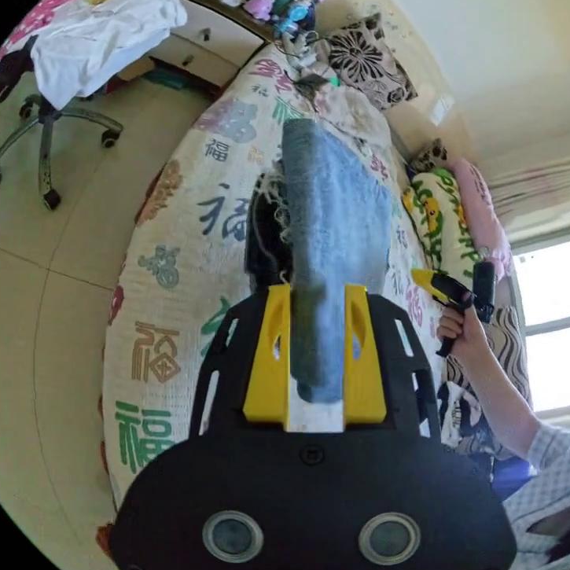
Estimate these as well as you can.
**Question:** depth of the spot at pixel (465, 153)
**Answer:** Looks like 1.303m.

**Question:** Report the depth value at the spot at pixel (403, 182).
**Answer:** The spot at pixel (403, 182) sits about 1.197m away.

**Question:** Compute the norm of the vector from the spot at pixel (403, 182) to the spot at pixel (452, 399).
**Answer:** Roughly 1.373m.

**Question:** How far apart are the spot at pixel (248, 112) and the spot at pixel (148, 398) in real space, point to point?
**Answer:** My estimate is 0.641m.

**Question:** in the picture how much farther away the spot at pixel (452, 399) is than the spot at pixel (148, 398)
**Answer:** By about 0.644m.

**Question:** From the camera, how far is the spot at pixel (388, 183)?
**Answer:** Around 0.980m.

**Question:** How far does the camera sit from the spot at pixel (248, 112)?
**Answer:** Maybe 0.473m.

